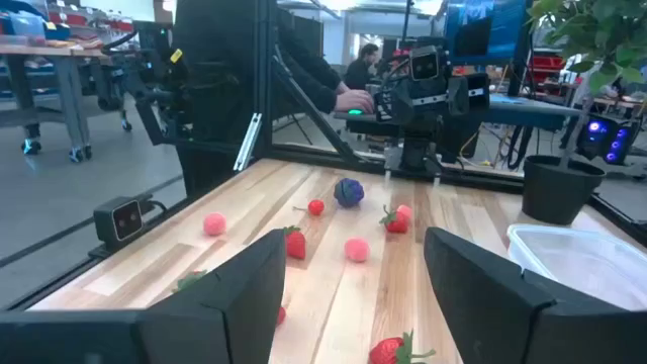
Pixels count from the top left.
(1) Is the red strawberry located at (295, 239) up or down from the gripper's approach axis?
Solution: Down.
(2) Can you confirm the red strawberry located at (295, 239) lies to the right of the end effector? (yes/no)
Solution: No.
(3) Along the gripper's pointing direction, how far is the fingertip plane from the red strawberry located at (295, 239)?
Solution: 27.1 centimetres.
